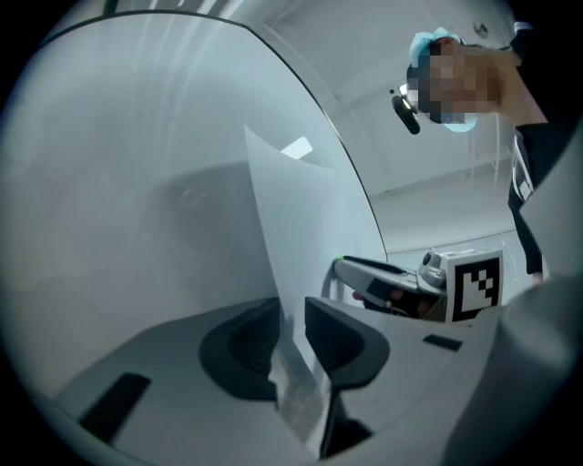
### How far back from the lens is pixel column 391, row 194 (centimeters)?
223.9cm

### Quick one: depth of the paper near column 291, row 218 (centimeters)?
14.2cm

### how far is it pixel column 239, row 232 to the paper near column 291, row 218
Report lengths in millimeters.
59mm

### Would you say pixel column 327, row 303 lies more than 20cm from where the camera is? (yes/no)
No

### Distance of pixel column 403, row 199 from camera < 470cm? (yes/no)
Yes

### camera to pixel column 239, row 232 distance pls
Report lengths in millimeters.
101mm

